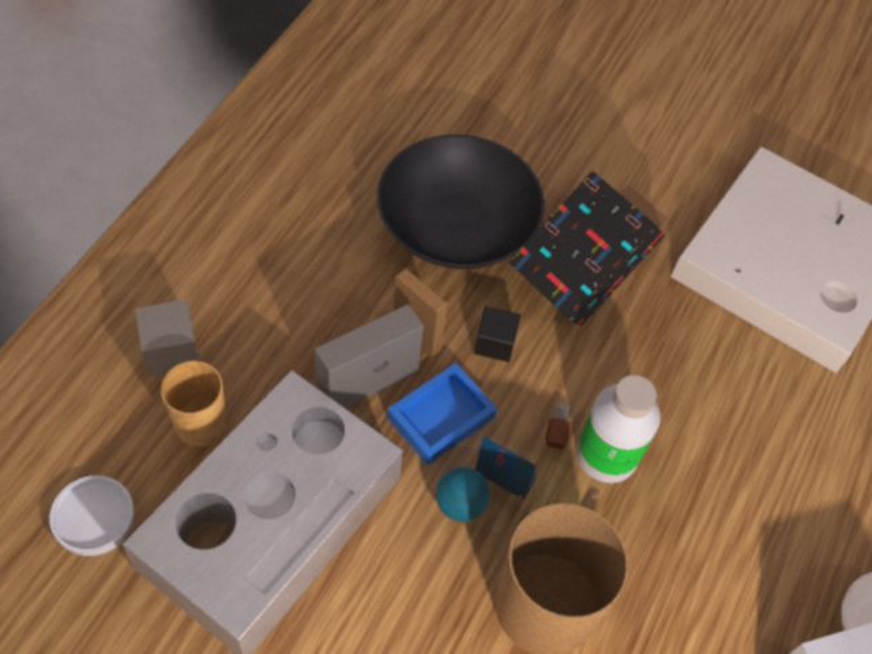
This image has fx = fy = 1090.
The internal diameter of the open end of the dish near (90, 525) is 2.3 inches.
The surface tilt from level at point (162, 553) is 0 degrees.
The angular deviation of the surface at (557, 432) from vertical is 87 degrees.
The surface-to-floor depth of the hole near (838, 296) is 0.4 inches.
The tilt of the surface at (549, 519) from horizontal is 89 degrees.
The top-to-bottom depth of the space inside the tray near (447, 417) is 0.5 inches.
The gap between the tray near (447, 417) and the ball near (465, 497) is 0.8 inches.
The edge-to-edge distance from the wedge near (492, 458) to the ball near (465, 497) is 0.4 inches.
